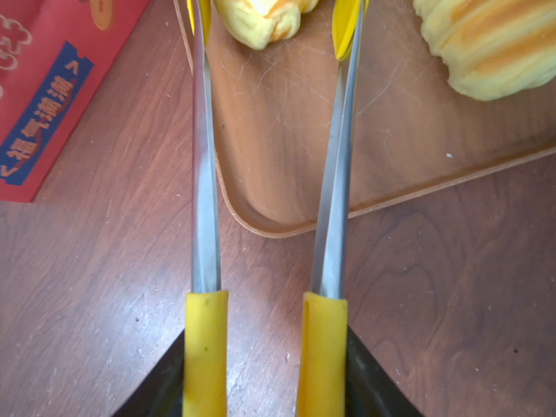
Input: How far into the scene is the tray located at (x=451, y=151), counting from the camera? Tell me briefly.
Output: 14.7 centimetres.
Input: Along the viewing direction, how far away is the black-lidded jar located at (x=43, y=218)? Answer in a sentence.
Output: I don't see any black-lidded jar in this image.
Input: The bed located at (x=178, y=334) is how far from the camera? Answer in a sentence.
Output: I can't find the bed in this picture.
